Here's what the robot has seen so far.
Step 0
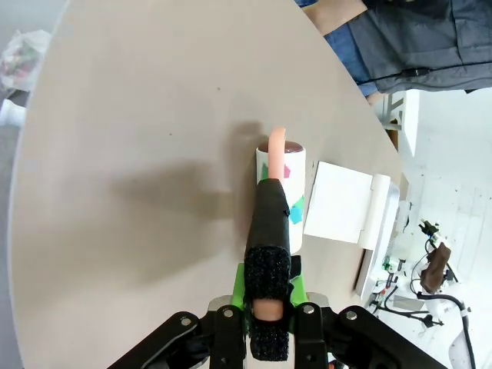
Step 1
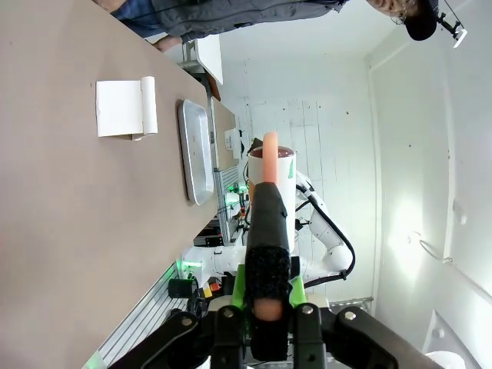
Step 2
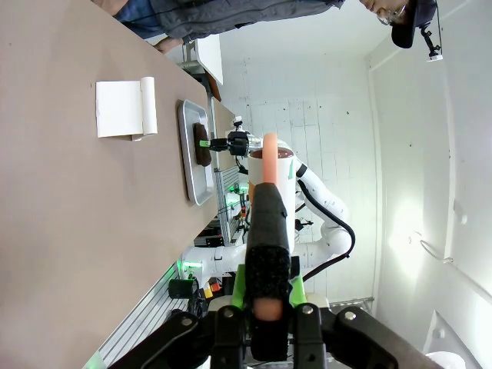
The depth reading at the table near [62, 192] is 0.34 m.
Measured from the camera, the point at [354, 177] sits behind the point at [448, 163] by 1.79 m.
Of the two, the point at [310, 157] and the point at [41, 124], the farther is the point at [310, 157].
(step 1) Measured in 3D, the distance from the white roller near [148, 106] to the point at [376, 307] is 4.74 m.
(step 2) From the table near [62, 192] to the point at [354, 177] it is 3.93 m.
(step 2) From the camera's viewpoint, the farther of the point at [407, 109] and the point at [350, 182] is the point at [350, 182].
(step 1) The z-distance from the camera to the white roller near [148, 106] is 0.47 m.
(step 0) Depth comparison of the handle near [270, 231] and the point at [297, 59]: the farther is the point at [297, 59].
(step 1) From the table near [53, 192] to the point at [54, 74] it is 0.17 m.
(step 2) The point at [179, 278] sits 1.09 m from the camera.
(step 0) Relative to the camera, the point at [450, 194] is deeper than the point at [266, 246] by 2.80 m.
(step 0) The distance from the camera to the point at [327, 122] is 0.37 m.
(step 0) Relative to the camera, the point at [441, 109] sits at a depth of 2.85 m.
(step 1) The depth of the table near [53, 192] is 0.32 m.
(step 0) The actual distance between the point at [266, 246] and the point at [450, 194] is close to 3.83 m.
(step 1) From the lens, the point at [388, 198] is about 3.53 m away.
